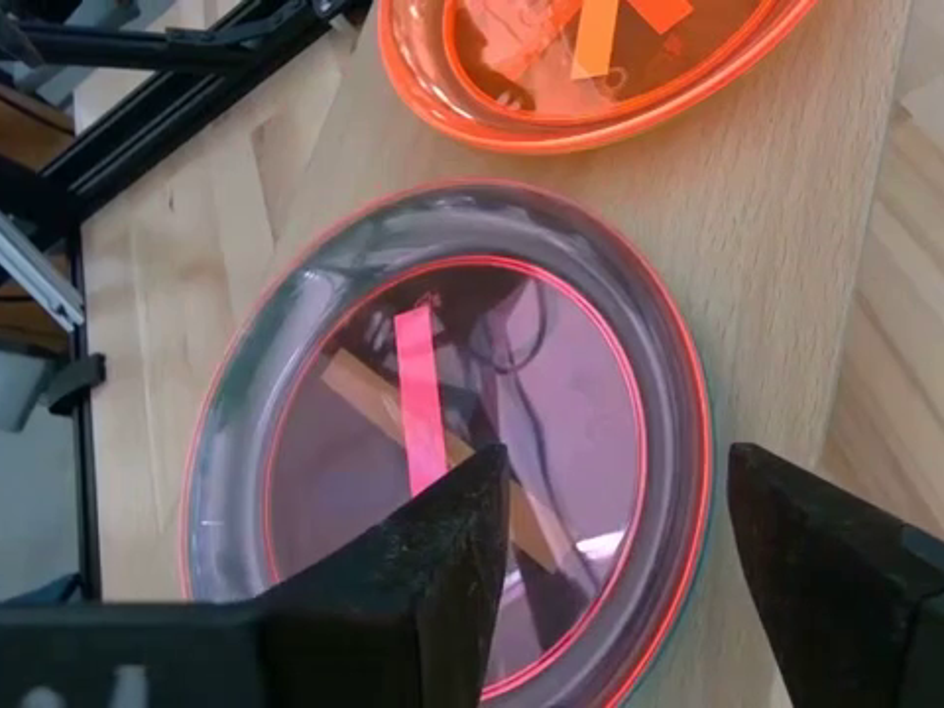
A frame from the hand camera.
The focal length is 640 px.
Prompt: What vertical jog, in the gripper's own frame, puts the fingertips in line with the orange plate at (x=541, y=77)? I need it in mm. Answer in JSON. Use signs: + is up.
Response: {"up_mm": 68}

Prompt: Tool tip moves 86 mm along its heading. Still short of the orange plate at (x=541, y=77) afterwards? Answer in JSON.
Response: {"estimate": true}

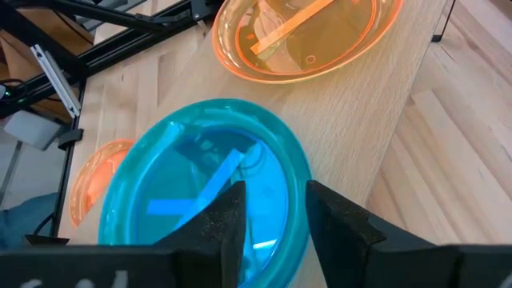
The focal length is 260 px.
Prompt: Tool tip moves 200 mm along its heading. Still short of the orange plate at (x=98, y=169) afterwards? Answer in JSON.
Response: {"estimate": true}

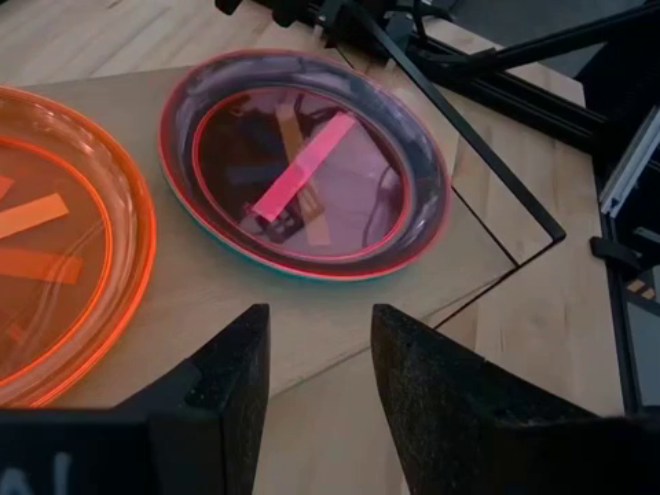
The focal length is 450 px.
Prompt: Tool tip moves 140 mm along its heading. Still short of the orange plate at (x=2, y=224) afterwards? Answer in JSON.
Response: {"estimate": false}

